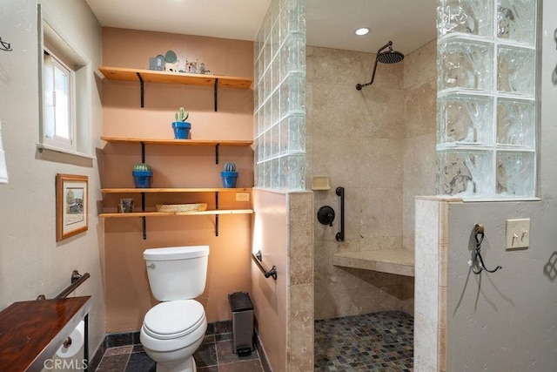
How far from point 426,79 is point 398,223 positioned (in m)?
1.32

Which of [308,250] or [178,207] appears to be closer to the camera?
[308,250]

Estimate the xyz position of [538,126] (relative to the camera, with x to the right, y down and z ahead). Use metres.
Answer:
(0.97, -0.22, 1.03)

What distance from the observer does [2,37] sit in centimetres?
105

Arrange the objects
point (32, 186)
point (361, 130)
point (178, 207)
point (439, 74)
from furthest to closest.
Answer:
point (361, 130), point (178, 207), point (32, 186), point (439, 74)

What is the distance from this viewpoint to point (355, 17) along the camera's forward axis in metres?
2.03

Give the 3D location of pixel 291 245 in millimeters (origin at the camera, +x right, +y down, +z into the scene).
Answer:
(64, 300, 1407)

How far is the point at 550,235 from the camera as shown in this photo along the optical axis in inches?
41.5

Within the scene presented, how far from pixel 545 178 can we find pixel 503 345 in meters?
0.64

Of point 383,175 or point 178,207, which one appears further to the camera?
point 383,175

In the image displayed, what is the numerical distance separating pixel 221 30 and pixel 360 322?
9.14ft

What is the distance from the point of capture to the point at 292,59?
1.43m

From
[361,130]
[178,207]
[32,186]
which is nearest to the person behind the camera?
[32,186]

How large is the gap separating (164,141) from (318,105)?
53.5 inches

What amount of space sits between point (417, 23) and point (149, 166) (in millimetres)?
2331

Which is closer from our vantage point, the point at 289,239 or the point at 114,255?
the point at 289,239

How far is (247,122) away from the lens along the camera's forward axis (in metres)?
2.49

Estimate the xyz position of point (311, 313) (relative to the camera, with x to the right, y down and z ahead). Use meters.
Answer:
(0.17, 0.65, 1.42)

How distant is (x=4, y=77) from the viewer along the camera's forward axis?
1.07 m

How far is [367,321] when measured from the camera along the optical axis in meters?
2.54

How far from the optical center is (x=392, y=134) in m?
2.68

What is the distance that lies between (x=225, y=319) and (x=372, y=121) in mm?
2241

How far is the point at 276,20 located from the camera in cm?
174
